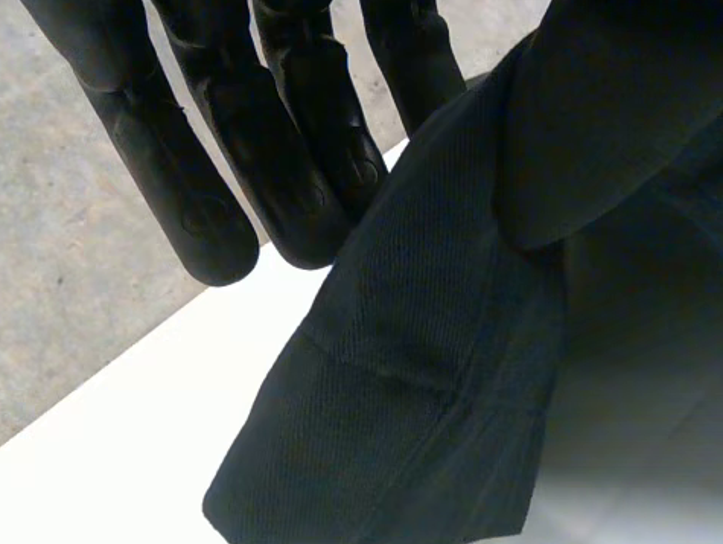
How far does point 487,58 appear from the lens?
2.639 ft

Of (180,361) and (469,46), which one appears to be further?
(469,46)

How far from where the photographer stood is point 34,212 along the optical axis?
59.3 cm

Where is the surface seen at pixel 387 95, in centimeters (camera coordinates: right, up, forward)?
(3.3, 22.0, 74.4)

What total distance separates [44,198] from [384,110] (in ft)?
1.296

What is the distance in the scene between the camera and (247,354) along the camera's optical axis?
0.479 metres

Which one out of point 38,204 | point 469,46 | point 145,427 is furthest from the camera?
point 469,46

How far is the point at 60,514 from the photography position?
421mm

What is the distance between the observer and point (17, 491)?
49.5 centimetres

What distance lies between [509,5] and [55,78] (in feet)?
1.881

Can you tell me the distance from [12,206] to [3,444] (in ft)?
0.792

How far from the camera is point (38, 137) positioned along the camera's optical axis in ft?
1.918

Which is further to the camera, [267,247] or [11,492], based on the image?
[267,247]

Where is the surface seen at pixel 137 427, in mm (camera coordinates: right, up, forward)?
(-176, -122, 472)

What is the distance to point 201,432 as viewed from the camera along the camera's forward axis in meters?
0.414

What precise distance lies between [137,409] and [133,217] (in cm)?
22.3

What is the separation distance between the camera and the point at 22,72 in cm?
57.0

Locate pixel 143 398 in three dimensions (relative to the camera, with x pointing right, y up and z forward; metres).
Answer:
(-0.187, -0.109, 0.517)

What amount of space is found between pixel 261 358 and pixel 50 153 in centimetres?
31.9

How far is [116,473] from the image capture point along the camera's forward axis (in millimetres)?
428

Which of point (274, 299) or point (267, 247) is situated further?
point (267, 247)

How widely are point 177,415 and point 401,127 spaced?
46.2cm

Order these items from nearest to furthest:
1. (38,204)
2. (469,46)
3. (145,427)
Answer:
(145,427) < (38,204) < (469,46)
